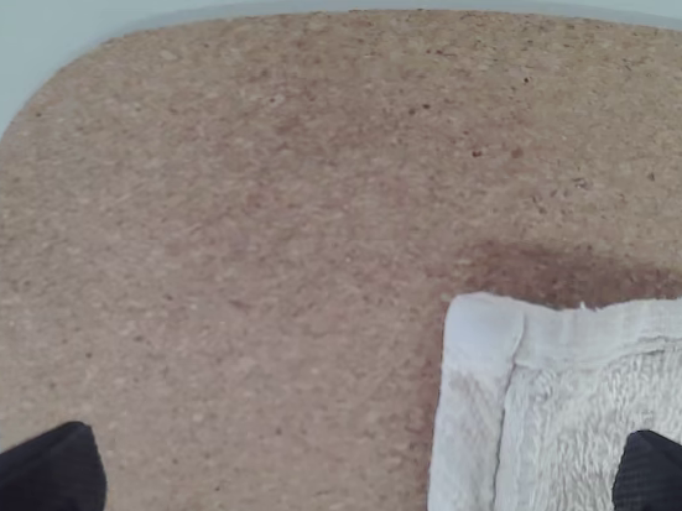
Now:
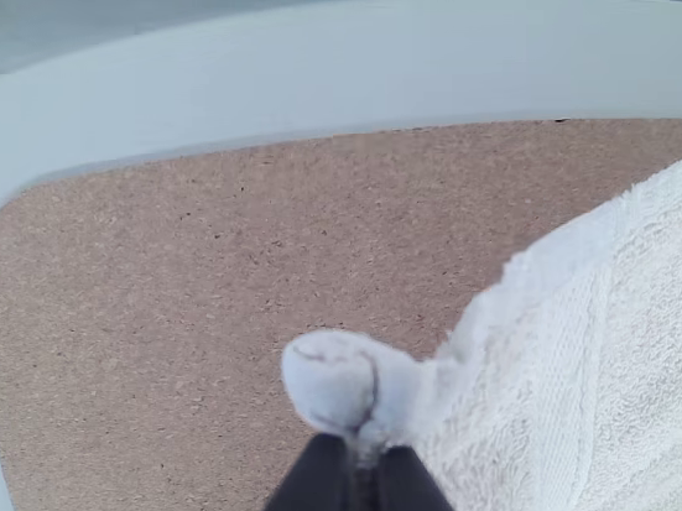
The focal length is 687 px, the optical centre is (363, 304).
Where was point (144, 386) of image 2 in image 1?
[301, 413]
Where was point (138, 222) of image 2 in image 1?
[325, 107]
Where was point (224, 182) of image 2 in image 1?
[498, 60]
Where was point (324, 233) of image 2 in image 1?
[655, 177]
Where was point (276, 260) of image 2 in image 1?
[577, 211]
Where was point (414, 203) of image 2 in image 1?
out of view
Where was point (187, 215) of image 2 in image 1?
[424, 107]
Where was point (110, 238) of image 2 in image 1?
[267, 131]
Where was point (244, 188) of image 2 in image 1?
[532, 77]
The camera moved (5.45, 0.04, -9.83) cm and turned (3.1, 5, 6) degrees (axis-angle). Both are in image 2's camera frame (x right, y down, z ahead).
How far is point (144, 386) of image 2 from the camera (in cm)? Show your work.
In image 1: (301, 413)
Lens distortion: too large to triangulate
Depth: about 21.9 cm
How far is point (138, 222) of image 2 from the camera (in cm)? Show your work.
In image 1: (325, 107)
Lens distortion: too large to triangulate
Depth: about 21.4 cm
